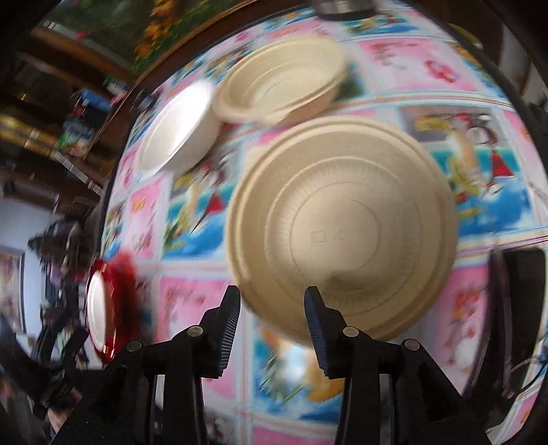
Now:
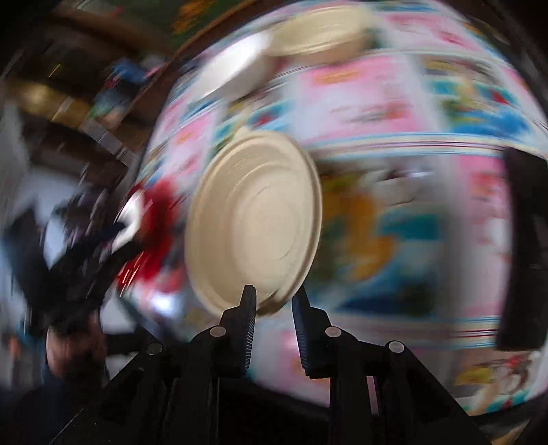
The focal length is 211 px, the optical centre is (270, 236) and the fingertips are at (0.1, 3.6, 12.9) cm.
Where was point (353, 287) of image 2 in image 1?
[305, 405]
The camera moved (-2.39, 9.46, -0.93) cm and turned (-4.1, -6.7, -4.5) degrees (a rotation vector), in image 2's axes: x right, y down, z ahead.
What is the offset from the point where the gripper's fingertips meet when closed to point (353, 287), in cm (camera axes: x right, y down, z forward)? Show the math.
Same point in image 1: (305, 405)
Lens distortion: too large to triangulate
Estimated depth ≈ 14.9 cm
Right of the camera ≈ 6.3 cm
Down from the camera ≈ 3.9 cm
From the fingertips = (right, down, depth) − fingertips = (6.3, 3.9, 14.9) − (0.1, 3.6, 12.9) = (6.2, 0.3, 2.0) cm
Would closing now pinch that exact spot? no
